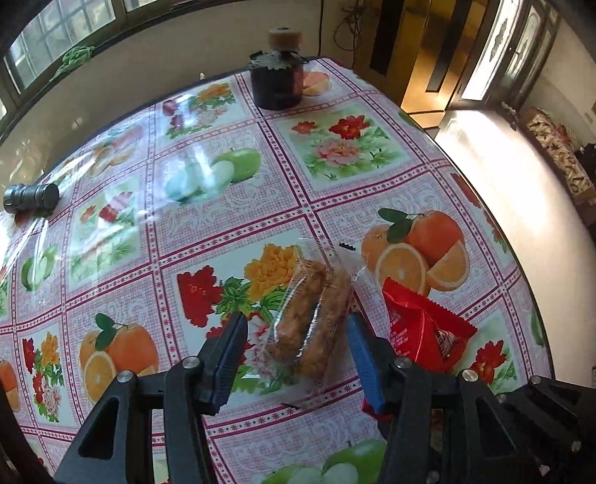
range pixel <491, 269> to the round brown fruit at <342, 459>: not in view
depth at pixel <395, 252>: 151 mm
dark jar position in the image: <277, 83>
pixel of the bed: no bed in view
